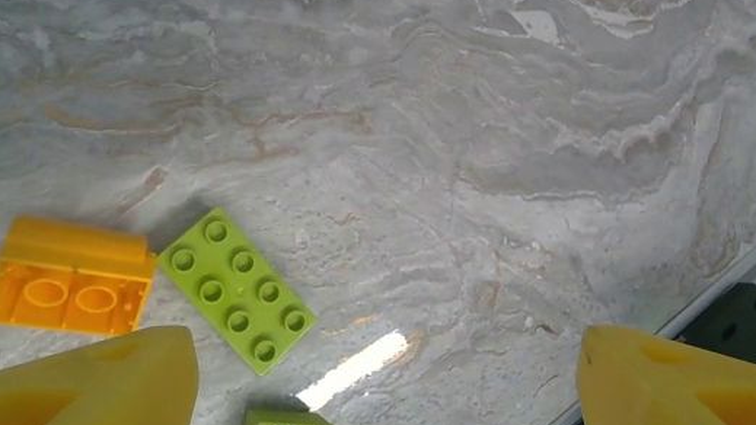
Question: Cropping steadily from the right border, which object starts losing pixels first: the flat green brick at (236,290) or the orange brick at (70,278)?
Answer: the flat green brick

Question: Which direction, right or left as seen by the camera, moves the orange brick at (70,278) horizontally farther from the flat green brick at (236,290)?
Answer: left

